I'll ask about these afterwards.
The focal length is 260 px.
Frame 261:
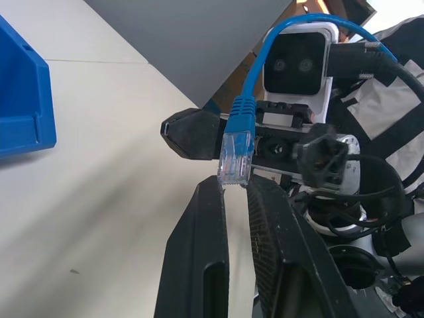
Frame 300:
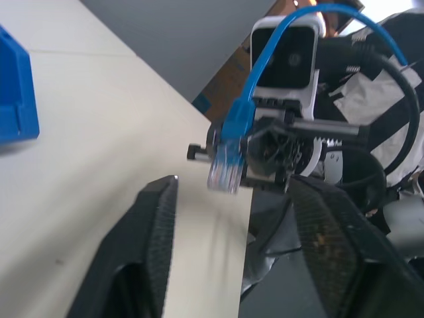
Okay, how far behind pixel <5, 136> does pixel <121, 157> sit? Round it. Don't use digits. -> Five inches
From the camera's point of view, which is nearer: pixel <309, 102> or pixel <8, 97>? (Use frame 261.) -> Pixel <309, 102>
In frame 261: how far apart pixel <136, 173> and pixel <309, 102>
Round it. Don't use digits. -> Eight inches
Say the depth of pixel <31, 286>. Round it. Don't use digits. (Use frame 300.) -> Six inches
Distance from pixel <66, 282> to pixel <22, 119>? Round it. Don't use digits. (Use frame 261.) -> Five inches
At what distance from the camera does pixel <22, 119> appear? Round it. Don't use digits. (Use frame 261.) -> Eight inches
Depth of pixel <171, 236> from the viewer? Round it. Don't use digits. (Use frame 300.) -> Three inches
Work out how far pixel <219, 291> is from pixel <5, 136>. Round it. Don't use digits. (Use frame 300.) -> Nine inches
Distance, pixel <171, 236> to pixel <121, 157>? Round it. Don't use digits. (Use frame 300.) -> Ten inches
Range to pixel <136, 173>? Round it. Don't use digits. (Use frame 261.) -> Twelve inches
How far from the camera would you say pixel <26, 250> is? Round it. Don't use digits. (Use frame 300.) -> Seven inches
